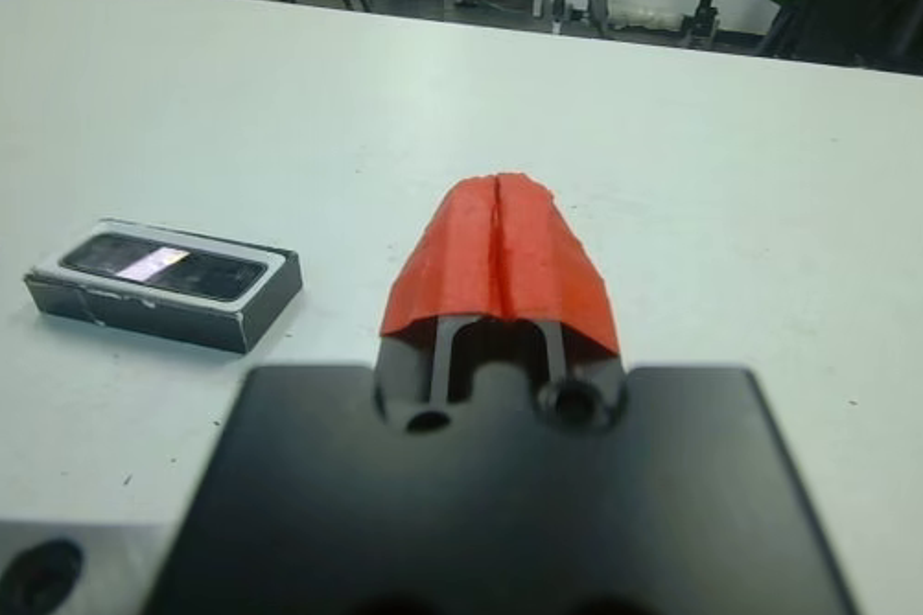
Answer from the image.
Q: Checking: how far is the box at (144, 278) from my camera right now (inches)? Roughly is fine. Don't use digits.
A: Nine inches
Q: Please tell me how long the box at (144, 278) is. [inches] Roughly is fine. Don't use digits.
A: Four inches
